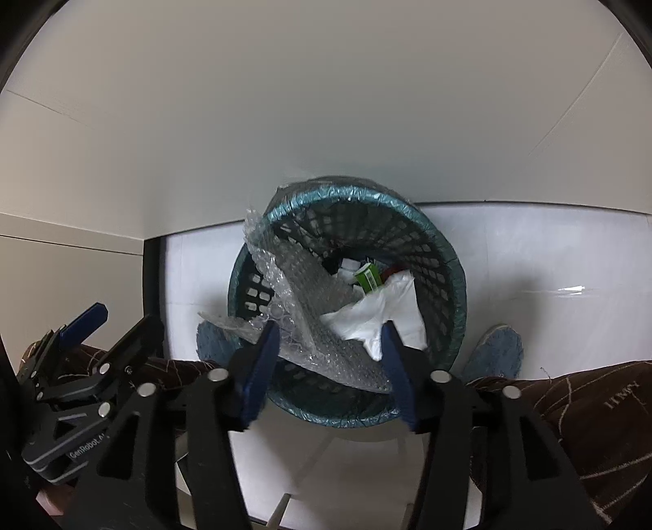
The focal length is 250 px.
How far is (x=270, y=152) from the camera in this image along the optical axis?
20.3 cm

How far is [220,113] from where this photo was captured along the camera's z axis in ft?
0.46

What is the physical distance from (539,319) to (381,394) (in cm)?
41.4

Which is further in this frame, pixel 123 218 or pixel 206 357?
pixel 206 357

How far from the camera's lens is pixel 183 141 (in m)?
0.16

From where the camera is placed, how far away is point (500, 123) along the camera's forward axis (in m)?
0.14

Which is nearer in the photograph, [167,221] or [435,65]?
[435,65]

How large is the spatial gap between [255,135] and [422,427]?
210 millimetres

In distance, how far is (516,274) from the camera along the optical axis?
0.43 meters

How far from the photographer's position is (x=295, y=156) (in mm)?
214

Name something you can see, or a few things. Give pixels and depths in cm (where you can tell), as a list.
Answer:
- teal mesh trash basket [452,261]
- green box [366,277]: 47.3 cm
- crumpled white tissue [386,314]

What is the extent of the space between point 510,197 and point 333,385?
1.260 ft

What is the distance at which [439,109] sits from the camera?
5.34 inches

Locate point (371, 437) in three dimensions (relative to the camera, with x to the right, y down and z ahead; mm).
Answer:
(93, 416, 497)

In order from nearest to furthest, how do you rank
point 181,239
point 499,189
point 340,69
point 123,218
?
point 340,69 → point 499,189 → point 123,218 → point 181,239

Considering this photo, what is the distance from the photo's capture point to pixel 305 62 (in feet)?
0.33

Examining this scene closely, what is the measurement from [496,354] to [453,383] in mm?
445

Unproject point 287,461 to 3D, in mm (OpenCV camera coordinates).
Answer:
(-130, 563, 550)
